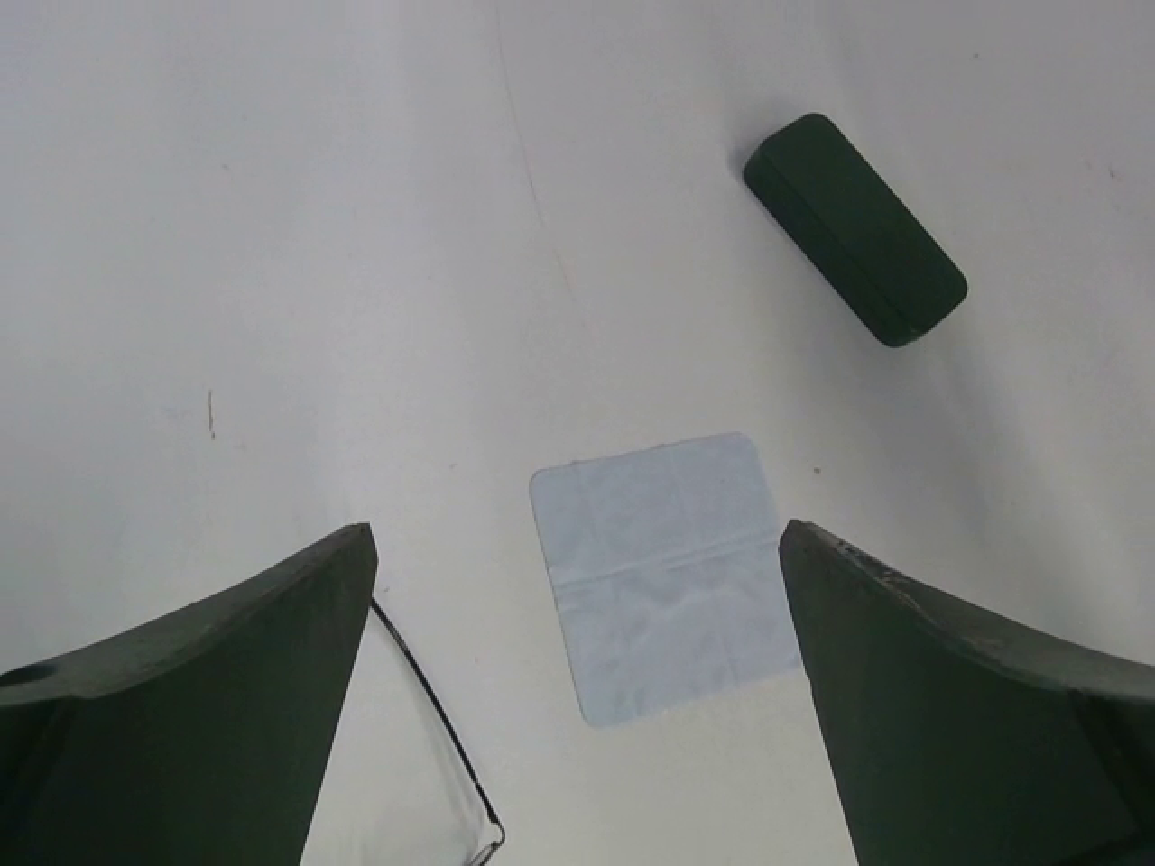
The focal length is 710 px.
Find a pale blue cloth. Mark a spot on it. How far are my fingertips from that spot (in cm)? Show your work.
Where the fingertips would meet: at (574, 522), depth ≈ 14.9 cm
Pale blue cloth: at (659, 536), depth ≈ 38.7 cm
Forward = object depth − fingertip depth = 38.7 − 14.9 = 23.8 cm
Right of the fingertips ≈ 4.3 cm
Down from the fingertips ≈ 3.6 cm
Distance = √(forward² + right² + down²) = √(23.8² + 4.3² + 3.6²) = 24.5 cm
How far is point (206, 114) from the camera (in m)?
0.392
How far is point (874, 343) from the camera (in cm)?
46.2
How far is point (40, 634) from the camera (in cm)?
30.2
